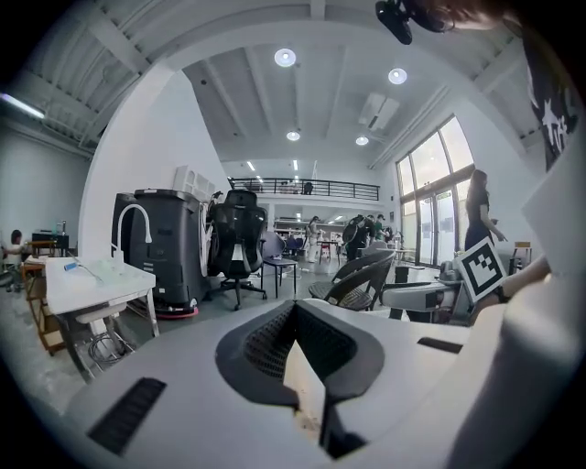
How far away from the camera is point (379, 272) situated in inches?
23.56

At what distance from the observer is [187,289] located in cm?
89.5

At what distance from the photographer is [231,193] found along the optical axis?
3.915 ft

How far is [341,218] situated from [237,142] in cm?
653.6

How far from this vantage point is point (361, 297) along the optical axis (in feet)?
2.516

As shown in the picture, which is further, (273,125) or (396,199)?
(273,125)

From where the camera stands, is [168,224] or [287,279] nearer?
[168,224]

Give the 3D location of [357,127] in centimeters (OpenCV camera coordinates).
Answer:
(276.9, -458.5, 476.3)

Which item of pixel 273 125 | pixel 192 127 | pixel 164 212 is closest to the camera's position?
pixel 164 212

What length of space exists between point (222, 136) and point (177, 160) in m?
5.456

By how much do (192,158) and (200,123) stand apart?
89.0cm

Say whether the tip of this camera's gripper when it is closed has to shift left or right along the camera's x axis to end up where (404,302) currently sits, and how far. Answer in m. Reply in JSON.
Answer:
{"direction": "right", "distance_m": 0.131}

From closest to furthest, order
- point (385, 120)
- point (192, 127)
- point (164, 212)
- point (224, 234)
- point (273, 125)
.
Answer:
point (164, 212)
point (224, 234)
point (192, 127)
point (385, 120)
point (273, 125)

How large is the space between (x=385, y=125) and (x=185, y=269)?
6.658 meters

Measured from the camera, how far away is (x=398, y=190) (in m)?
4.872

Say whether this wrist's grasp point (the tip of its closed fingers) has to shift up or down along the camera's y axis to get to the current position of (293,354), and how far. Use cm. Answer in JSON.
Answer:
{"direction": "down", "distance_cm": 18.9}

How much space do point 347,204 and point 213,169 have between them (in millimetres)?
5321

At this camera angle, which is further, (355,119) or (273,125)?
(273,125)

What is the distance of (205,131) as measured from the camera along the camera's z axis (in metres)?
2.418

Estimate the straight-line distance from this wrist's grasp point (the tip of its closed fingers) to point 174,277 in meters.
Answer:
1.179

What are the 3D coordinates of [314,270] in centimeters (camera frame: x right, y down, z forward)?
(50.7, 85.5, 318.1)

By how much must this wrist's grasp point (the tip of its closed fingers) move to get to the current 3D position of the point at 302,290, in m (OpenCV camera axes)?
(0.124, 0.719, 1.704)

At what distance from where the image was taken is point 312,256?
4520 millimetres

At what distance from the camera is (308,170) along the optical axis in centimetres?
696.4

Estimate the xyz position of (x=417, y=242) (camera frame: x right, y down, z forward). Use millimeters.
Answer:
(4368, 277, 3920)

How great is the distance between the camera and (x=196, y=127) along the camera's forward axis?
6.856ft

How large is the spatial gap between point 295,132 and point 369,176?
13.634 ft
